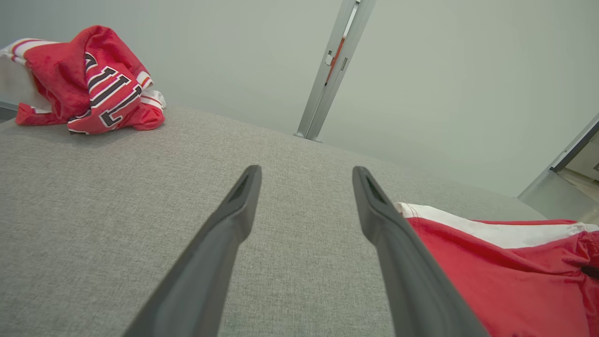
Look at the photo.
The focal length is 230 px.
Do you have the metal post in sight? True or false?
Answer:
True
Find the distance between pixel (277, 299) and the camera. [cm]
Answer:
17.5 centimeters
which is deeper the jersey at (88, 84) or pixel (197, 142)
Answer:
Pixel (197, 142)
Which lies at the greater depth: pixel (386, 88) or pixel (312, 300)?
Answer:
Pixel (386, 88)
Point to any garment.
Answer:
(505, 276)
